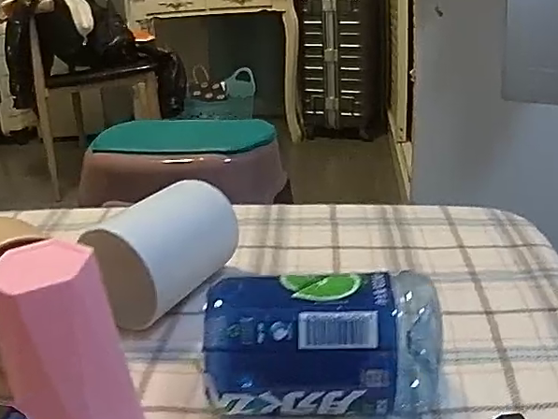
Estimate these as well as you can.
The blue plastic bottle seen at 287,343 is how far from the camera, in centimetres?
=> Roughly 25.6 cm.
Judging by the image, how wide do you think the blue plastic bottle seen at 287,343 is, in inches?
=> Looks like 2.7 in.
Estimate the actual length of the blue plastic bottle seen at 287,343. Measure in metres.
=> It's 0.107 m long.
